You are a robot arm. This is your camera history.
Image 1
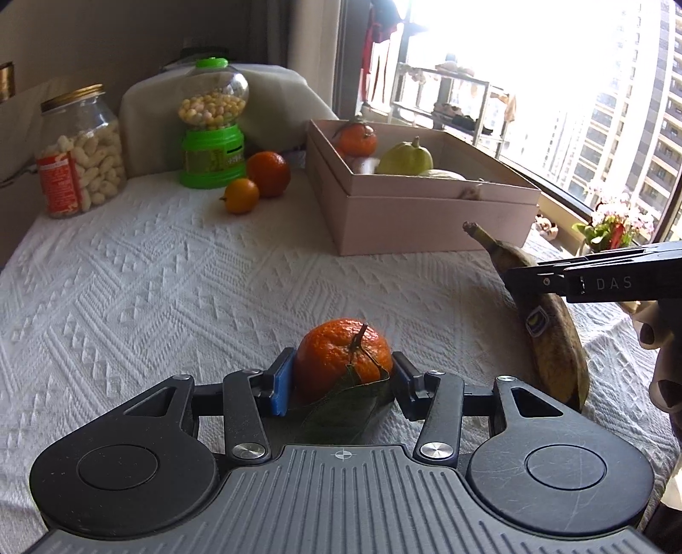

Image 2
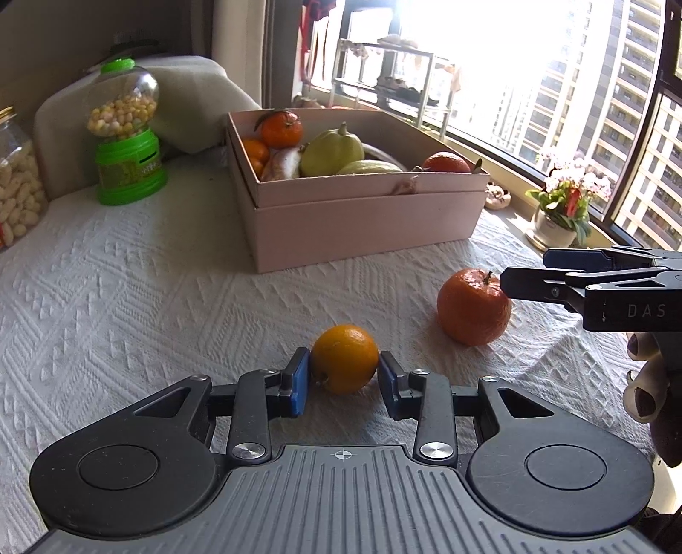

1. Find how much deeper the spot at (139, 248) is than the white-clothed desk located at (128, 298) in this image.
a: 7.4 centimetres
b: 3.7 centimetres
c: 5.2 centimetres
b
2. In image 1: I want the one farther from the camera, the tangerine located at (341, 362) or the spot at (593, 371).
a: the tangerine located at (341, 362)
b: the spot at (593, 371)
b
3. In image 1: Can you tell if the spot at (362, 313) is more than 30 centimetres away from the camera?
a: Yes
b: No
b
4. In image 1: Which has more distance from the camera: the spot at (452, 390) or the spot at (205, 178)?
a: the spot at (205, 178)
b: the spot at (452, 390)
a
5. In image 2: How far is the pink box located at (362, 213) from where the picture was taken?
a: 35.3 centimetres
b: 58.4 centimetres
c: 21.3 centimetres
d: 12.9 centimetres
c
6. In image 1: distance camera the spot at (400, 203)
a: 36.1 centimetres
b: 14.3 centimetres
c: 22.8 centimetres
c
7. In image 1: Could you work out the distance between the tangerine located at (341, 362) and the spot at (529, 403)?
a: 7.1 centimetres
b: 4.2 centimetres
a
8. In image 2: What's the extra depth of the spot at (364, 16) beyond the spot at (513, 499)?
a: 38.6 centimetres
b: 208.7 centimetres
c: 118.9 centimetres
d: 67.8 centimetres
b
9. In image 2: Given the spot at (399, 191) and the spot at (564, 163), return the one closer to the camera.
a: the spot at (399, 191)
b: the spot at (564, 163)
a
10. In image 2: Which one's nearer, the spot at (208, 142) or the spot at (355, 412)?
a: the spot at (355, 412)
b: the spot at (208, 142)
a
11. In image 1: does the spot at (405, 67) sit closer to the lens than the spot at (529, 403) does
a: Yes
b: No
b
